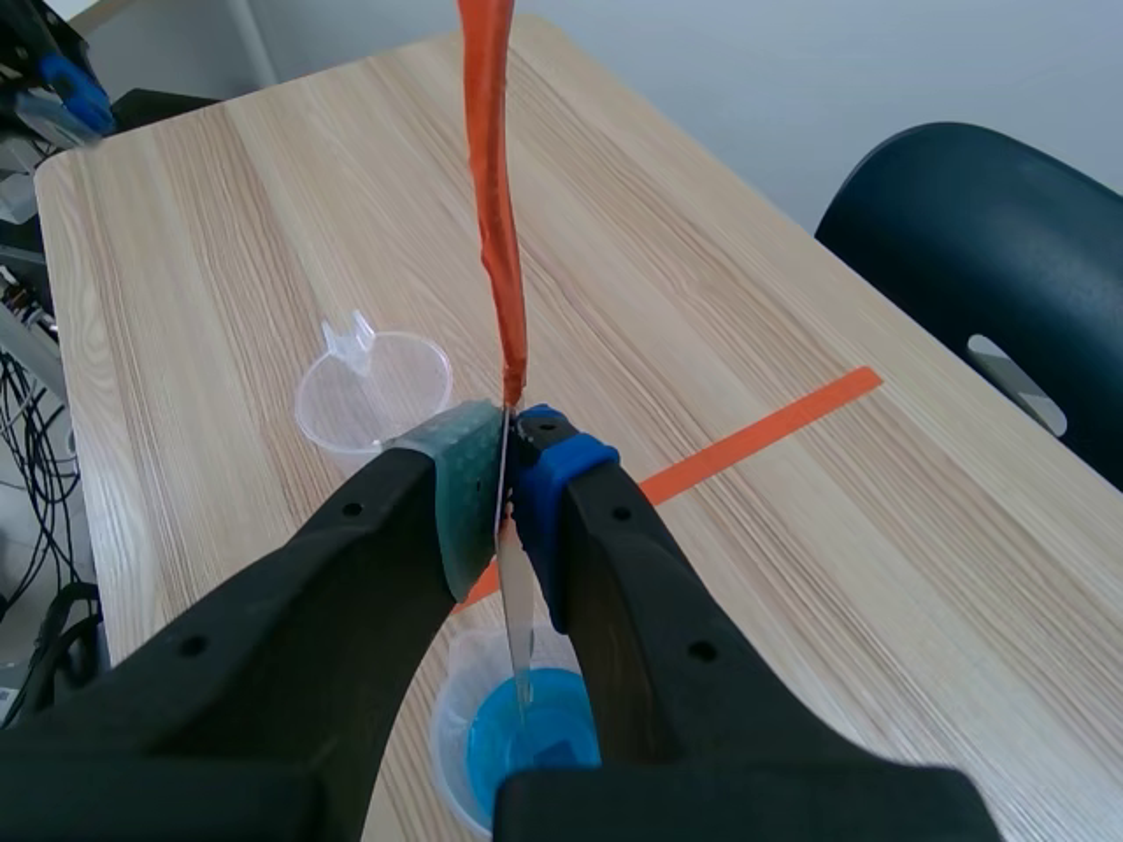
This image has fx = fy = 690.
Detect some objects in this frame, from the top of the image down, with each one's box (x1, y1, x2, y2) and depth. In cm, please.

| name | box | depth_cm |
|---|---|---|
| dark blue chair | [816, 123, 1123, 489] | 55.2 |
| clear plastic cup | [295, 310, 451, 474] | 44.7 |
| orange tape strip | [456, 367, 883, 610] | 48.6 |
| clear plastic cup | [430, 624, 598, 838] | 34.6 |

